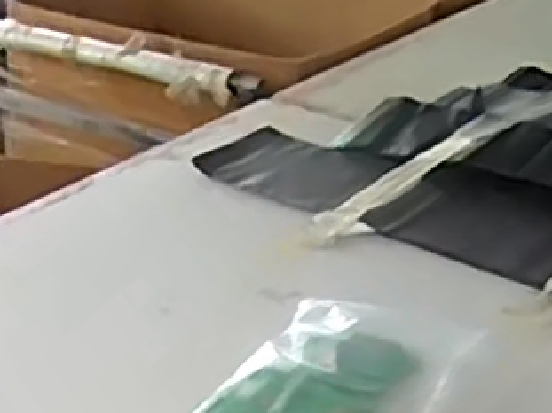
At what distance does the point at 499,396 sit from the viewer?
43.38 inches

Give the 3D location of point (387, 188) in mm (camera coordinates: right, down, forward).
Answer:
(176, -27, 1638)

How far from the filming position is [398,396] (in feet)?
3.464

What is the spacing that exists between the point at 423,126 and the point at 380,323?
2.198 ft

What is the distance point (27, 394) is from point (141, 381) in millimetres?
122

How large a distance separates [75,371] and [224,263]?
314 millimetres

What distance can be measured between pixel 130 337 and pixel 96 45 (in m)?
1.367

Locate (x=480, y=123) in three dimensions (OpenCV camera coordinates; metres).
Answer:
(0.341, -0.138, 1.756)

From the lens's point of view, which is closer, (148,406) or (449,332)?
(148,406)

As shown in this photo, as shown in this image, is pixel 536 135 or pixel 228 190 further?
pixel 536 135

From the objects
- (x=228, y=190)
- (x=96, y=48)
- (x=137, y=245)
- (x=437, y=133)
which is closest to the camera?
(x=137, y=245)

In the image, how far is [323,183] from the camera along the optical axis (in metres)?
1.637

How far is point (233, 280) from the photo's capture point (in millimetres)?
1296

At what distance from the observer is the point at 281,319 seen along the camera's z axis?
1.183 meters

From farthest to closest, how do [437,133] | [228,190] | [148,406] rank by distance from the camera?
[437,133]
[228,190]
[148,406]

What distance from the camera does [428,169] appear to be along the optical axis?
5.355 feet

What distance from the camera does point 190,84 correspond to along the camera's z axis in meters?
2.183

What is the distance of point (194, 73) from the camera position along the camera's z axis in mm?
2193

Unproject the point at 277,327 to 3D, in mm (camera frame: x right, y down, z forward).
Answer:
(2, 140, 1166)

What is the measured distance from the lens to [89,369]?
1083mm

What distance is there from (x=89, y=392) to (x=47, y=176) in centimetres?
151.8

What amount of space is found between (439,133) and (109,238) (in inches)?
28.17

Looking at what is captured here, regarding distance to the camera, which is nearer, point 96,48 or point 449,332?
point 449,332
